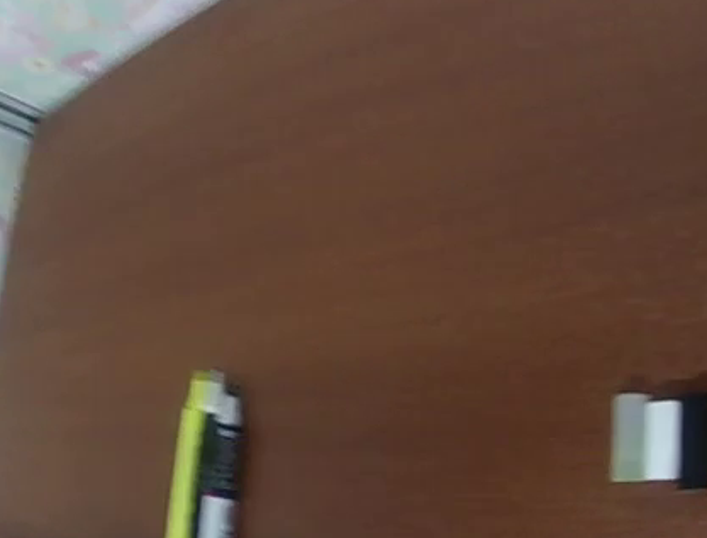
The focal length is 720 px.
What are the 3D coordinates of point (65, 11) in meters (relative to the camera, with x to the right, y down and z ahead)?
(-0.281, -0.257, 0.635)

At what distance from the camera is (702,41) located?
30.0cm

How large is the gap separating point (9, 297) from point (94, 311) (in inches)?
7.63

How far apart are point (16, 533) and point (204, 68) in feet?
1.48

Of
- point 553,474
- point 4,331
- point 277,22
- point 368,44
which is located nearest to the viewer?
point 553,474

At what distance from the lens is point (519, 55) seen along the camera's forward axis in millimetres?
370

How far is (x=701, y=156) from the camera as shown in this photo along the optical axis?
0.953 feet

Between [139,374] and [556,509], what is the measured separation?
12.96 inches

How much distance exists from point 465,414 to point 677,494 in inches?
4.41

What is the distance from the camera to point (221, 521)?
0.40m

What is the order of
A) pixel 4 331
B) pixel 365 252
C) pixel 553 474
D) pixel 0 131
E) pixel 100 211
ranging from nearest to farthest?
pixel 553 474 < pixel 365 252 < pixel 100 211 < pixel 4 331 < pixel 0 131

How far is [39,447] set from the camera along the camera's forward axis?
0.58 metres

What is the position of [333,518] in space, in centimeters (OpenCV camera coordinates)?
(-0.9, 13.1, 36.4)

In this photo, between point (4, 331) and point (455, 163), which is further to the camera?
point (4, 331)

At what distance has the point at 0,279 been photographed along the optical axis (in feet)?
2.38

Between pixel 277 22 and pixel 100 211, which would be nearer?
pixel 277 22

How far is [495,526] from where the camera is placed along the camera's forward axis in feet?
1.00

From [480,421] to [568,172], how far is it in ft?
0.41

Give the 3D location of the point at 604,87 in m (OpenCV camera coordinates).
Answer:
(0.126, -0.089, 0.332)

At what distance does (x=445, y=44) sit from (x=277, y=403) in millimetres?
232

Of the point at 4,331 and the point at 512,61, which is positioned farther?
the point at 4,331

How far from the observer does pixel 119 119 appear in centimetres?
63.8

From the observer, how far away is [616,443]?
0.895ft
